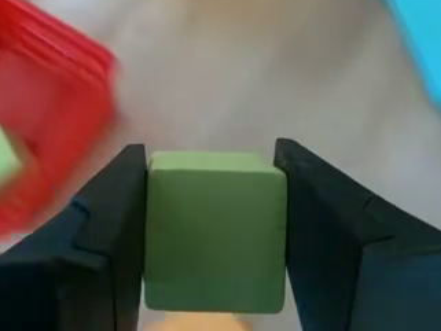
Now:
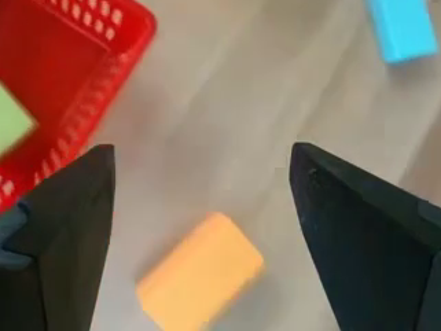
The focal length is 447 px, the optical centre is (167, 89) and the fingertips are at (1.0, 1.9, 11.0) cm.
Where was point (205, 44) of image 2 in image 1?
[210, 96]
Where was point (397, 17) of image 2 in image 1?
[439, 52]
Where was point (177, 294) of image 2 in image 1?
out of view
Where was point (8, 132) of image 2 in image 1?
out of view
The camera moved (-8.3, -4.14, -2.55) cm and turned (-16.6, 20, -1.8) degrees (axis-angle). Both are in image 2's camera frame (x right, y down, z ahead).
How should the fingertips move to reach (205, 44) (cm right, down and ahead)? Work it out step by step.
In image 1: (210, 96)
Lens distortion: small
Without the rotation = (210, 96) rotated by (16.6, -20, 1.8) degrees = (51, -41)
Parallax in x = 51 - 205 = -154 px
Pixels from centre = 51 - 167 = -116 px
Depth = (focal length * move right - pixels from centre * move ahead) / parallax = (447 * (-8.3) - (-116) * (-2.55)) / (-154) = (-3710.1 - 295.8) / (-154) = -4005.9 / (-154) = 26.0 cm
Right of the camera = (x - centre x) * depth / focal length = (205 - 167) * 26.0 / 447 = 2.2 cm
Down from the camera = (y - centre y) * depth / focal length = (44 - 89) * 26.0 / 447 = -2.6 cm
Offset = (right, down, depth) - fingertips = (2.2, -2.6, 26.0) - (1.0, 1.9, 11.0) = (1.2, -4.5, 15.0) cm
Between the fingers? no
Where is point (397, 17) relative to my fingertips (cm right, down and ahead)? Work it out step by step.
In image 1: (439, 52)
Lens distortion: small
Without the rotation = (439, 52) rotated by (16.6, -20, 1.8) degrees = (268, -66)
Parallax in x = 268 - 397 = -129 px
Pixels from centre = 268 - 167 = 101 px
Depth = (focal length * move right - pixels from centre * move ahead) / parallax = (447 * (-8.3) - 101 * (-2.55)) / (-129) = (-3710.1 - (-257.55)) / (-129) = -3452.55 / (-129) = 26.8 cm
Right of the camera ≈ 14.0 cm
Down from the camera ≈ -4.4 cm
Offset = (right, down, depth) - fingertips = (14.0, -4.4, 26.8) - (1.0, 1.9, 11.0) = (13.0, -6.3, 15.8) cm
Between the fingers? no
